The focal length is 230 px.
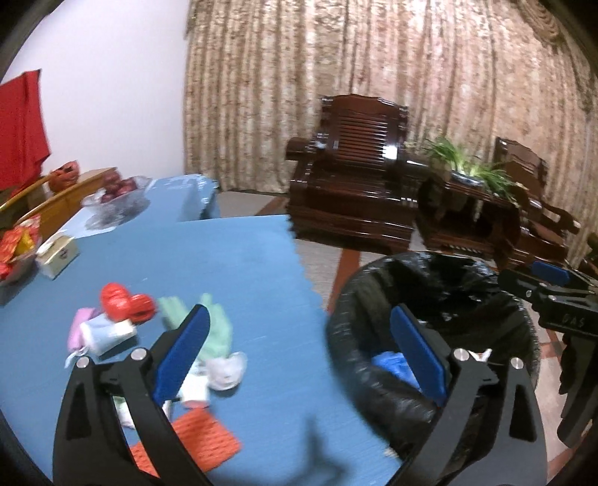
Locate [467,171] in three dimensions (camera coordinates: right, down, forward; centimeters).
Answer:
(116.7, -52.7, 124.6)

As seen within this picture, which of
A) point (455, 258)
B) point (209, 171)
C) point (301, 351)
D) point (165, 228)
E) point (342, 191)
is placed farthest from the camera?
point (209, 171)

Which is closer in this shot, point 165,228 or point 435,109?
point 165,228

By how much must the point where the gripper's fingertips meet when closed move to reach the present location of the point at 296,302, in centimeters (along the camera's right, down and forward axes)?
(-0.7, 4.9, 20.2)

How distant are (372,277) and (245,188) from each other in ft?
7.177

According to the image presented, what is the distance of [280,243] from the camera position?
1.537 ft

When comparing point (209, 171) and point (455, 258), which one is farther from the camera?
point (209, 171)

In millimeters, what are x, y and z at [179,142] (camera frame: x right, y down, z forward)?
(-1362, -1156, 2117)

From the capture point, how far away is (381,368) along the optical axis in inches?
8.18

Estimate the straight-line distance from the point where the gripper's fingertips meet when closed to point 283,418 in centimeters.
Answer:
14.9

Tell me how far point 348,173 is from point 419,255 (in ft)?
4.834

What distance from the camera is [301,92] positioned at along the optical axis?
1.737 metres

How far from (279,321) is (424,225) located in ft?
5.325

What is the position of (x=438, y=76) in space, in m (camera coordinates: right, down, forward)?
(1.168, -1.439, 1.290)

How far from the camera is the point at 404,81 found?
4.718ft

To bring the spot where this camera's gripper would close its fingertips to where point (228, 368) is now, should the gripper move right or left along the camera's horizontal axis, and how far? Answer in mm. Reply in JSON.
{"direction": "left", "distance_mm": 72}

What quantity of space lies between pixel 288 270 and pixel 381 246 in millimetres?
1198

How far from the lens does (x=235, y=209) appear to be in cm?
190.0

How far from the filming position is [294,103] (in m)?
1.829

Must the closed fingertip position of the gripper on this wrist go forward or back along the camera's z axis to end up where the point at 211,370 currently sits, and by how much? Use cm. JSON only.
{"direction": "forward", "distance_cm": 6.6}

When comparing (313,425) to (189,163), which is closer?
(313,425)

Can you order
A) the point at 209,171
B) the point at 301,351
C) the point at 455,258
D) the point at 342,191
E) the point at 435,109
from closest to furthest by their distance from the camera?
the point at 301,351
the point at 455,258
the point at 342,191
the point at 435,109
the point at 209,171

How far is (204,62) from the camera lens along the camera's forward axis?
1704 millimetres

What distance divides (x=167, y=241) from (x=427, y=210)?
5.654 ft

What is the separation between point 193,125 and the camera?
2.091 metres

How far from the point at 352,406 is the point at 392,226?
1.198m

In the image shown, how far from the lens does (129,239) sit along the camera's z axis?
454mm
